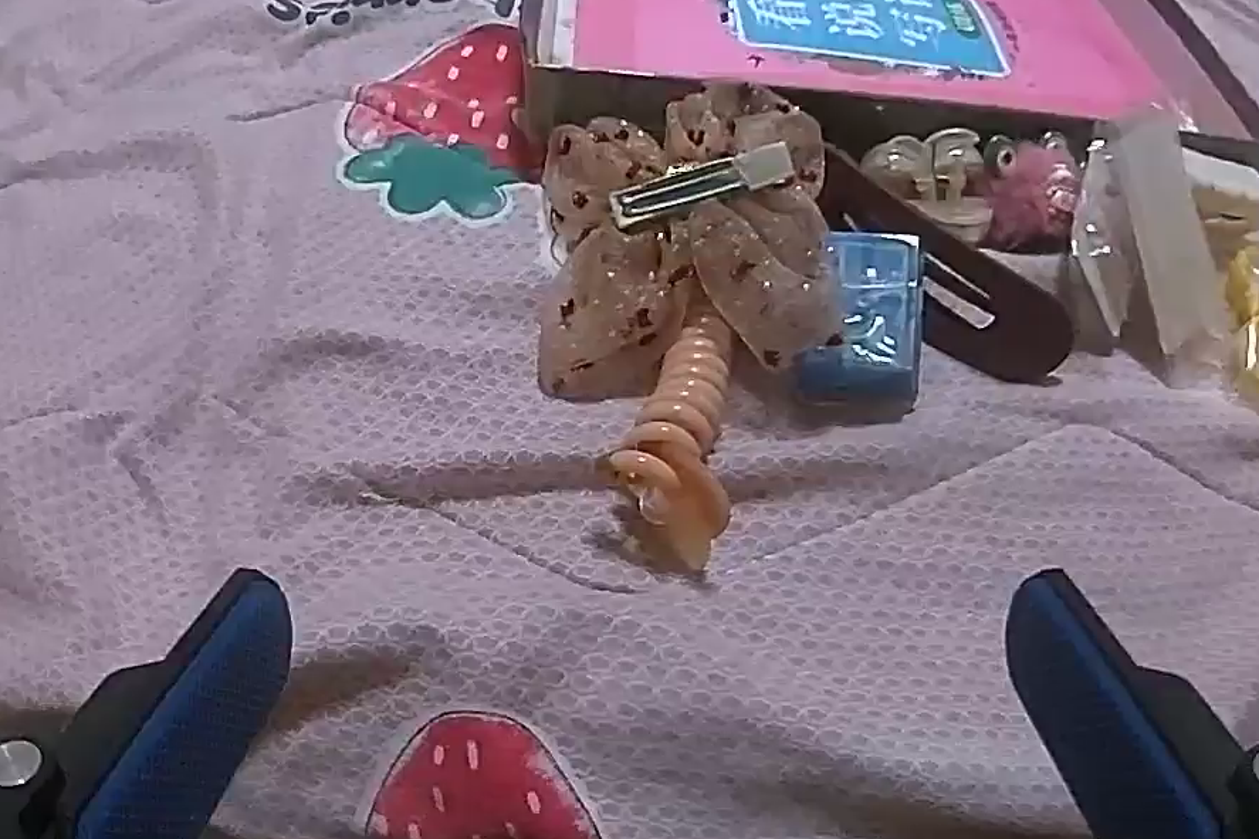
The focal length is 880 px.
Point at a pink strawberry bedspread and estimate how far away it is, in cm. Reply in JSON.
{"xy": [127, 281], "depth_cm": 24.0}
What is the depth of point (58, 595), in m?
0.171
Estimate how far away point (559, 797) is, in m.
0.160
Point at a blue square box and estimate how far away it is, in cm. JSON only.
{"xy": [883, 276], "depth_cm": 22.7}
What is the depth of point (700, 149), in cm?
23.2
